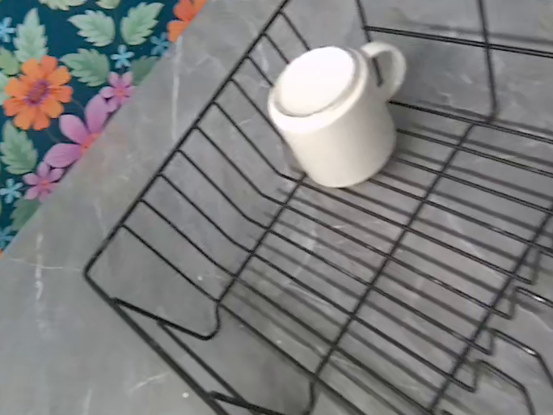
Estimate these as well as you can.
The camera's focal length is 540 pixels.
Check if the spot at pixel (81, 368) is closer to camera than the spot at pixel (379, 112). True or false? false
So how far away from us is the spot at pixel (141, 178) in this picture? ~65.2 cm
From the camera, how far is the spot at pixel (54, 65)? ~71.2 cm
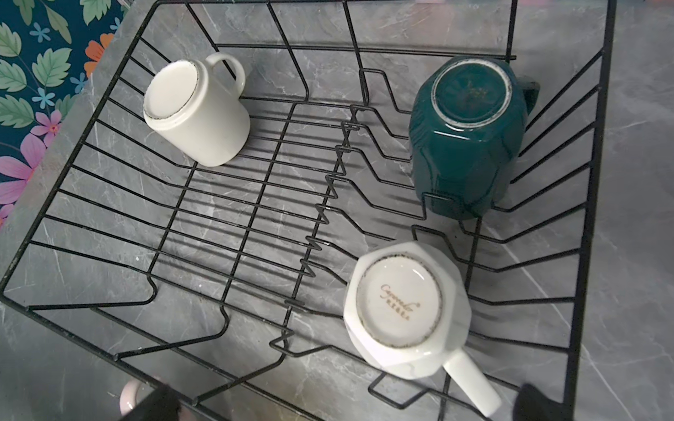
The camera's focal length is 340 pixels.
Check if the spot at pixel (131, 218) is closer to camera than the spot at pixel (467, 60). True or false? false
So how far away from us is the spot at pixel (74, 98) in this picture? ~64.5 cm
From the camera, how far is the spot at pixel (498, 261)? ~29.9 cm
